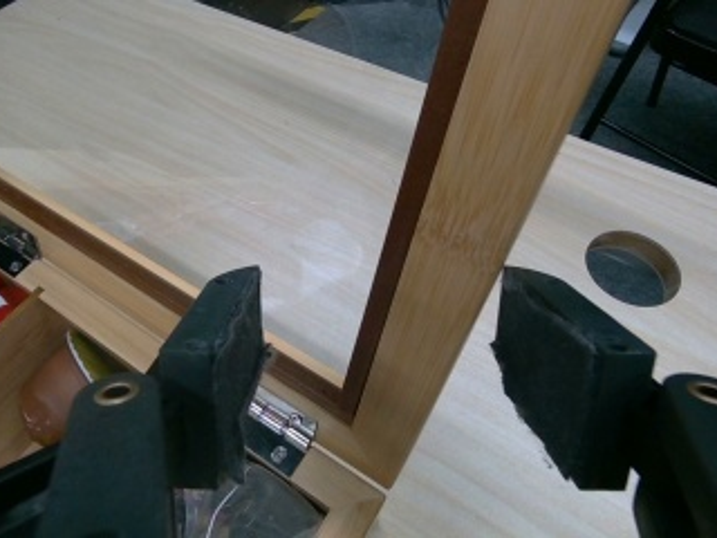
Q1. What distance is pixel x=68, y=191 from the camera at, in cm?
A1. 30.7cm

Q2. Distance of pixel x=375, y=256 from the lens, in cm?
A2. 28.0cm

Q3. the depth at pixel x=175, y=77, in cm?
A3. 36.8cm

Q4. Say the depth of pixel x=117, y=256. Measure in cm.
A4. 17.1cm

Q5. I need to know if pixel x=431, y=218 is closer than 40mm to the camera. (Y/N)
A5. N

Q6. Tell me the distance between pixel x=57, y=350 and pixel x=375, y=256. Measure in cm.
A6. 16.4cm

